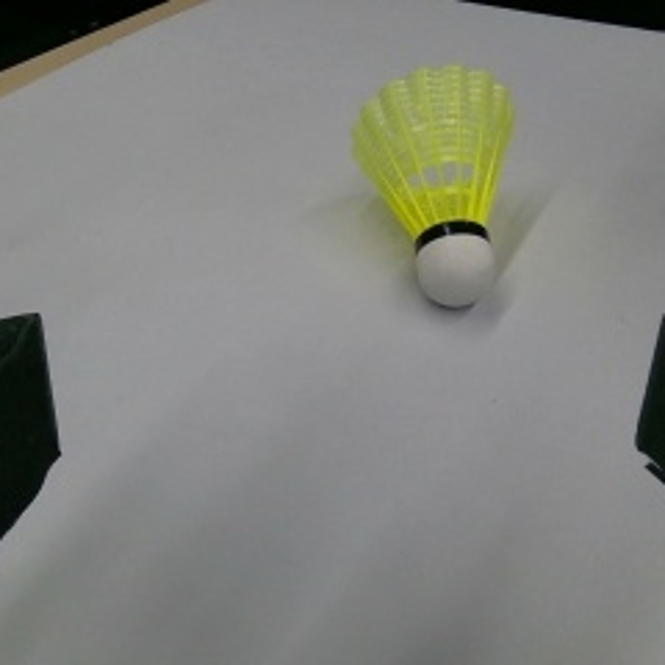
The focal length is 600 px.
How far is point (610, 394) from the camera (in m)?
0.187
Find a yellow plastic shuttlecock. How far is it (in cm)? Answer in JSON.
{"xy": [433, 128], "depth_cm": 21.6}
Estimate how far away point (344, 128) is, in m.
0.315
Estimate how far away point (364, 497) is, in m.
0.166
